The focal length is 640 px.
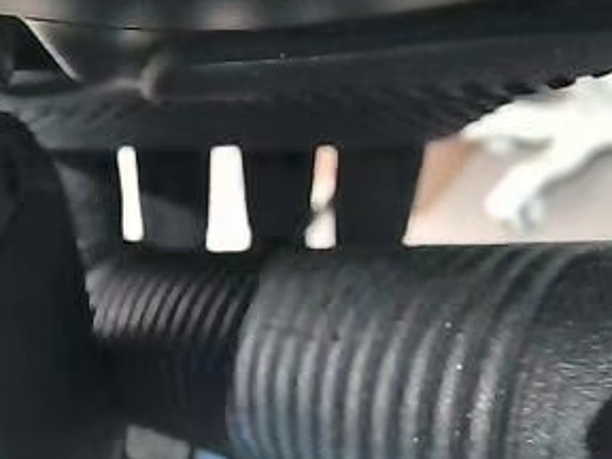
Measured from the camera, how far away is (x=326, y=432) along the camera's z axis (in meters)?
0.07

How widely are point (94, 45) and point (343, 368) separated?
0.04m

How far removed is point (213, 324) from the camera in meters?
0.09

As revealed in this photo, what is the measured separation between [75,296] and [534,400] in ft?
0.18

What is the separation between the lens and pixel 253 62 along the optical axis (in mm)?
68

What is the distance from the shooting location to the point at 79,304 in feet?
0.26

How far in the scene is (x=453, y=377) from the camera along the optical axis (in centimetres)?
7.1

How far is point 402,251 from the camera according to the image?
0.09 meters

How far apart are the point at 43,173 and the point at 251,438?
0.137ft

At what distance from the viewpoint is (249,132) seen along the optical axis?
0.09 m

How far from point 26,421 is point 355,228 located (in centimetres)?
7.6

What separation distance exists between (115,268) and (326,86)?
1.78 inches

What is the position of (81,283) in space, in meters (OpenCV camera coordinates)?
(-0.029, 0.007, 0.080)

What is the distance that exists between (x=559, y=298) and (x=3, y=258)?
0.06 m

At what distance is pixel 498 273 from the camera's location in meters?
0.08

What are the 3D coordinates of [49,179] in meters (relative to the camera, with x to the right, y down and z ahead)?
(-0.029, -0.006, 0.072)

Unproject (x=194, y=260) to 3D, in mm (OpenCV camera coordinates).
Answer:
(-17, 4, 97)

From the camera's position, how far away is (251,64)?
0.223 feet
